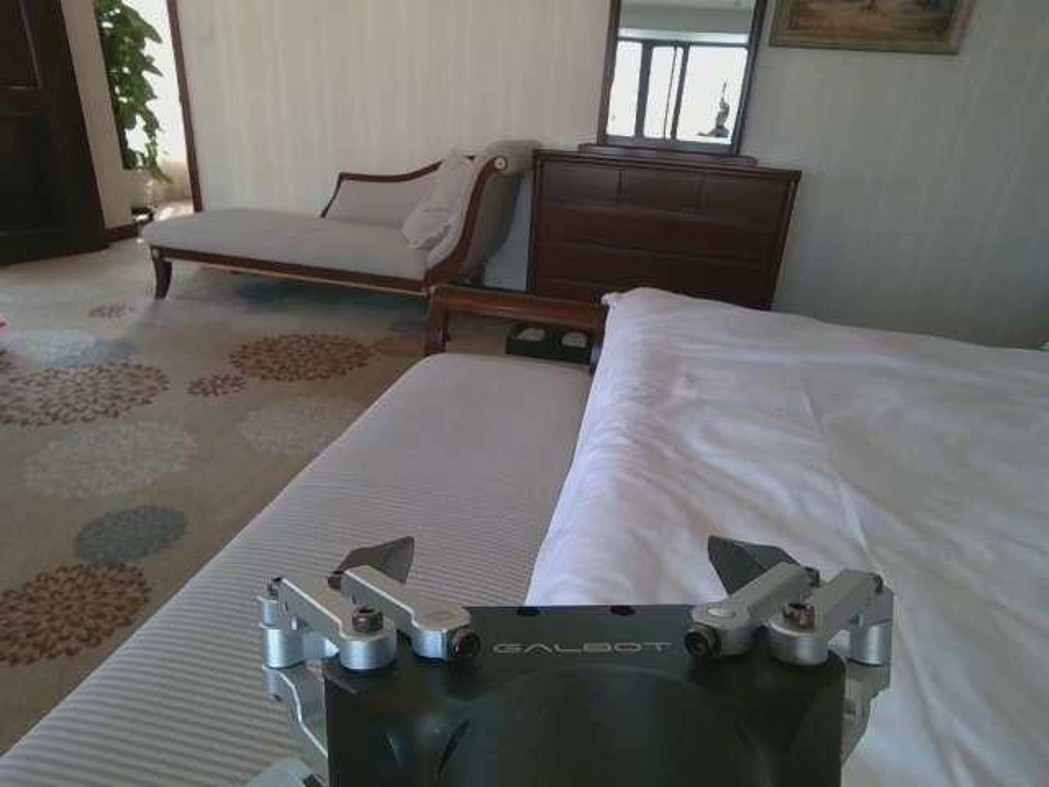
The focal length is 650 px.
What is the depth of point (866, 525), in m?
0.71
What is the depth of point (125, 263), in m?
3.92
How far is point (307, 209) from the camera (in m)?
3.75
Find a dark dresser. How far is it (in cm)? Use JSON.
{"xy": [656, 222], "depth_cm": 292.6}
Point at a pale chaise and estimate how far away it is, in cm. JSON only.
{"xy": [330, 238], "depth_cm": 312.4}
